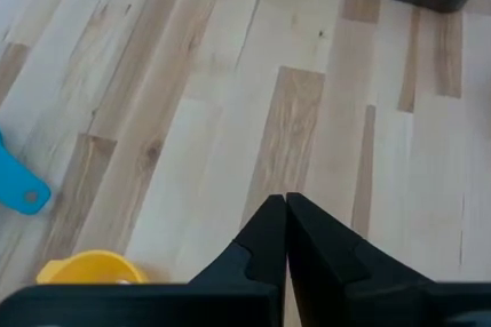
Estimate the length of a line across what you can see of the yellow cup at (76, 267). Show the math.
Physical size ≈ 6.4 cm
Endpoints: (42, 268), (135, 266)
Size in pixels = √((135 − 42)² + (268 − 266)²) = 93 px
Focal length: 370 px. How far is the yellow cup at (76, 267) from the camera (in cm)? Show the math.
Depth = focal length × physical size ÷ size in pixels = 370 × 6.4 ÷ 93 = 25.5 cm
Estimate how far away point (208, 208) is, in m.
0.32
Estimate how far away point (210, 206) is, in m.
0.32
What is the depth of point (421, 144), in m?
0.34
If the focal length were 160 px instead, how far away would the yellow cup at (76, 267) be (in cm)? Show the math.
Depth = focal length × physical size ÷ size in pixels = 160 × 6.4 ÷ 93 = 11.0 cm
